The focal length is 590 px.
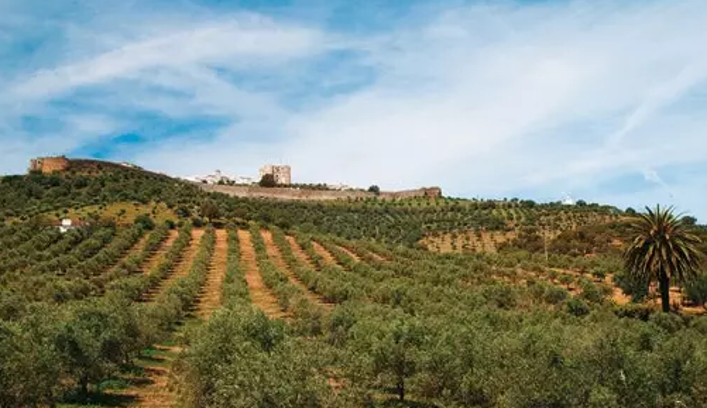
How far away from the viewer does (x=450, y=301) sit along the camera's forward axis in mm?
58685

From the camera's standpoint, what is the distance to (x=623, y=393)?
2342cm

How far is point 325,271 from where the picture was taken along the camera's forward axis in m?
77.6

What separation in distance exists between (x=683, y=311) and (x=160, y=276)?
59961 mm

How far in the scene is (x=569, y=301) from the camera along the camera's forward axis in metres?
59.3

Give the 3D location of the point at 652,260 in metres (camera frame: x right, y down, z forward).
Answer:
(26.01, 4.92, 50.11)

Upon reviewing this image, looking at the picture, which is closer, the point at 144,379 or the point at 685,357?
the point at 685,357

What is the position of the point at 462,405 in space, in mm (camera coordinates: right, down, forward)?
(4601, 8536, 24683)

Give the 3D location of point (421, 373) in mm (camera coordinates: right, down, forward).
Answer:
(3342, 8334, 28776)

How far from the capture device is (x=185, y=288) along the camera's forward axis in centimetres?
6386

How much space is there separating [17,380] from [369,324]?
21.2 meters

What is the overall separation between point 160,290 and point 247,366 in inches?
2044

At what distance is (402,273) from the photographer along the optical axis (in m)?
79.6

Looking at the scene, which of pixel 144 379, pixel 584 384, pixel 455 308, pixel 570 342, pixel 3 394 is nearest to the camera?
pixel 584 384

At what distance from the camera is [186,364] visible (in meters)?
27.7

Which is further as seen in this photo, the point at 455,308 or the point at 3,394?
the point at 455,308

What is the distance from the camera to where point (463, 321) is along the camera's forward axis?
4397 cm

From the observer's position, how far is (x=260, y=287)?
73640 millimetres

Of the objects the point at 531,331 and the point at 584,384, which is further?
the point at 531,331

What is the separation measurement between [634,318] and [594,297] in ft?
37.3

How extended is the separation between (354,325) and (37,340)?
19949mm

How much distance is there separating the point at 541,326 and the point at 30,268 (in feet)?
200

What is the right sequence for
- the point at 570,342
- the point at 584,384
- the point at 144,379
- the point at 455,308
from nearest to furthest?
the point at 584,384 < the point at 570,342 < the point at 144,379 < the point at 455,308
